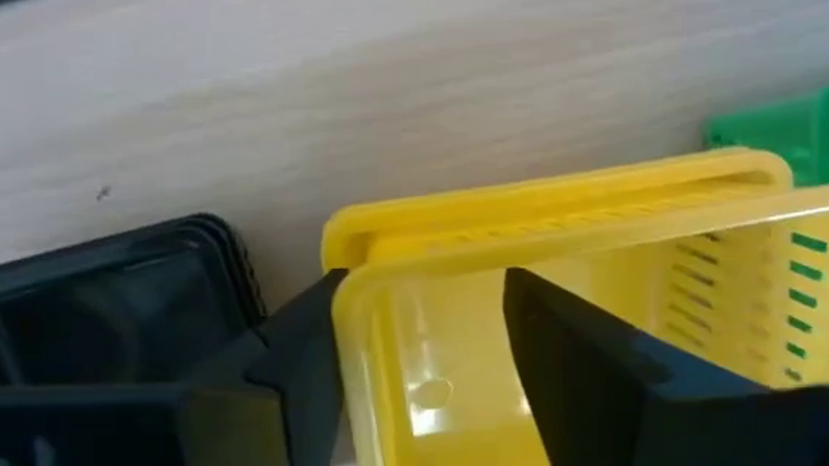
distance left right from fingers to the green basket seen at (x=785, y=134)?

13.4 centimeters right

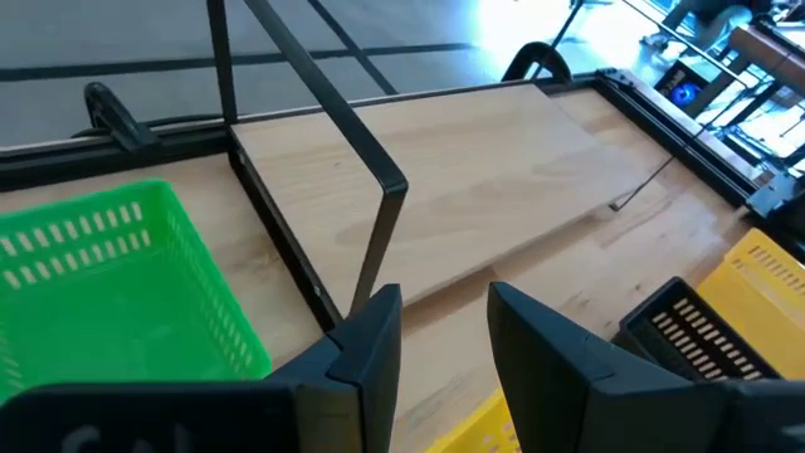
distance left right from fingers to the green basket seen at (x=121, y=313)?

19.7 centimeters left

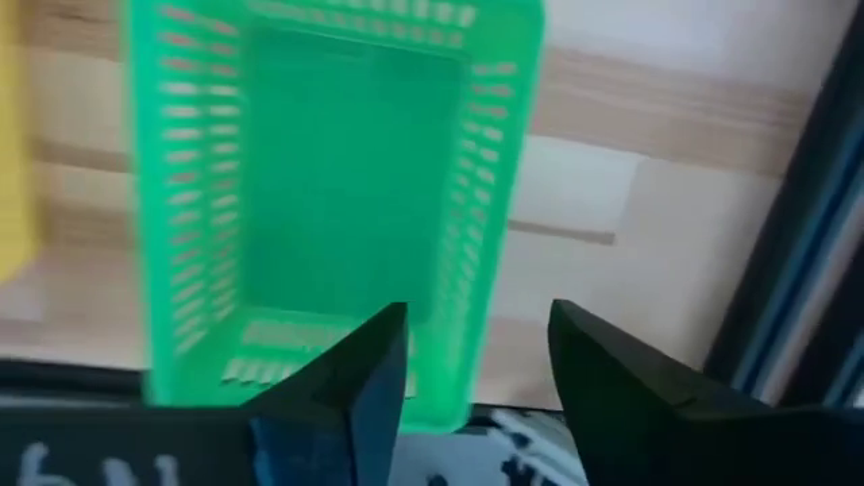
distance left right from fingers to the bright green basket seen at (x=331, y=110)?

5.5 centimeters left

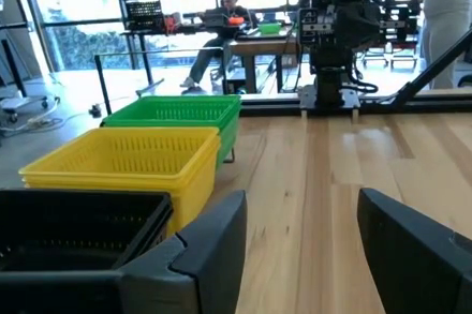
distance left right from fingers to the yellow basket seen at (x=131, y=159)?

17.1 centimeters left

